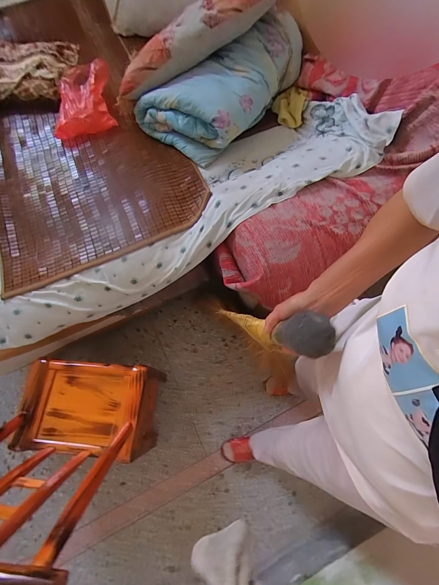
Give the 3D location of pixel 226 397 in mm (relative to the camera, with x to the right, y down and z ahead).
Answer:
(31, 450, 1109)

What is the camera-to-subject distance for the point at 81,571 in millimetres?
919

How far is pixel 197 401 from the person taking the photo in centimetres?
110.9

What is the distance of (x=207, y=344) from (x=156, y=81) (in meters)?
1.12

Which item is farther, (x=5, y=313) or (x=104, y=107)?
(x=104, y=107)

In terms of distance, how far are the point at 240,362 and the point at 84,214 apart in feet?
2.85

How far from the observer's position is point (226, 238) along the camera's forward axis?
0.81 m

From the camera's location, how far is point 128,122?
1.13 m

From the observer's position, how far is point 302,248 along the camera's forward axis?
0.74 meters

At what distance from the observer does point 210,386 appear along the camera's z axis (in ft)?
3.70

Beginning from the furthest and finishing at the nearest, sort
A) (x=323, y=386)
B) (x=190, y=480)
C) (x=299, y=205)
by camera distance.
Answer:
(x=190, y=480)
(x=299, y=205)
(x=323, y=386)

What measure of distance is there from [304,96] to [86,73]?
0.93 metres

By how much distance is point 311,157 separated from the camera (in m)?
0.85

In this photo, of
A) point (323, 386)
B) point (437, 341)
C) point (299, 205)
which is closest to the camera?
point (437, 341)

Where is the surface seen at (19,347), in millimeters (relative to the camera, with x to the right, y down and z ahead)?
(-669, 184, 866)

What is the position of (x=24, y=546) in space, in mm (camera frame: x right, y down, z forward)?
(-709, 922, 940)

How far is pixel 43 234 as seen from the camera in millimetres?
931

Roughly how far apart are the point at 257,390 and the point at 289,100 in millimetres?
1216

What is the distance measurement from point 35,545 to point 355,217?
5.192ft

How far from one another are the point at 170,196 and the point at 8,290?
632mm

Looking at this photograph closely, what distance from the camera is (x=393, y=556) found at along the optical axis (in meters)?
0.65

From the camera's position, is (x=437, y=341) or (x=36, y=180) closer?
(x=437, y=341)

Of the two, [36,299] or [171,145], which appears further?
[171,145]
